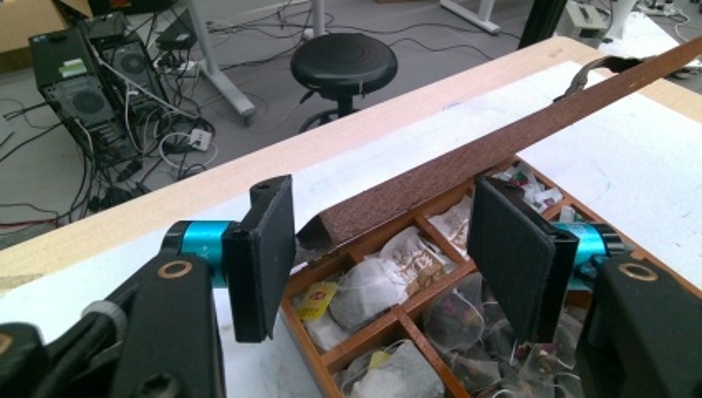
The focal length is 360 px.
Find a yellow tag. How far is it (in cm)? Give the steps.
Pixel: (320, 292)
Edge pixels: (306, 318), (326, 282)
Apparent size = √((326 − 306)² + (318 − 282)²) = 41 px
Actual size ≈ 2.9 cm
Distance = focal length × actual size ÷ apparent size = 360 × 2.9 ÷ 41 = 25.5 cm
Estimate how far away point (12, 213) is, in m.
1.236
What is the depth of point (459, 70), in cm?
181.9
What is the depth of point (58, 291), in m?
0.306
